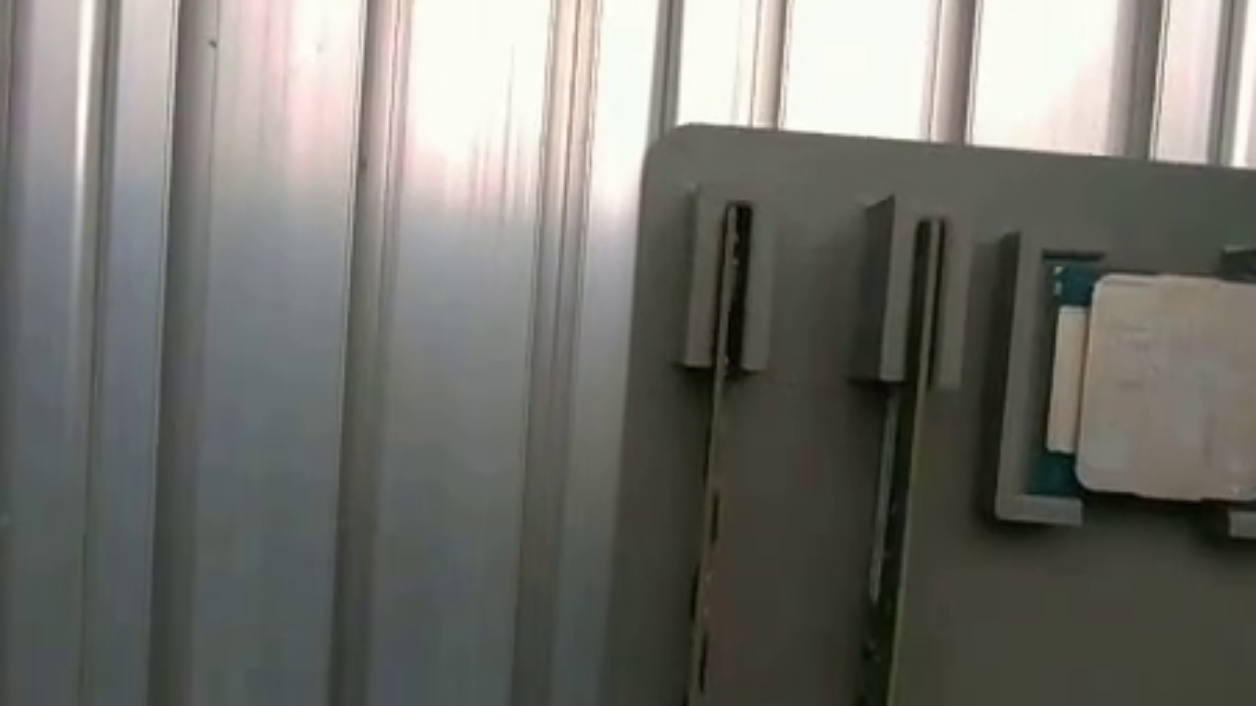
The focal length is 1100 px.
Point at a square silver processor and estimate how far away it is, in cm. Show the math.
Position in the image: (1190, 351)
Endpoints: (1177, 498), (1197, 279)
Apparent span = sqrt((1197 - 1177)^2 + (498 - 279)^2) = 220 px
Actual span ≈ 4.3 cm
Distance from the camera = focal length * actual span / apparent span = 1100 * 4.3 / 220 = 21.5 cm
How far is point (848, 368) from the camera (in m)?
0.23
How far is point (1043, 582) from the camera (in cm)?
22.7
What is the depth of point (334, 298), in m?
0.23
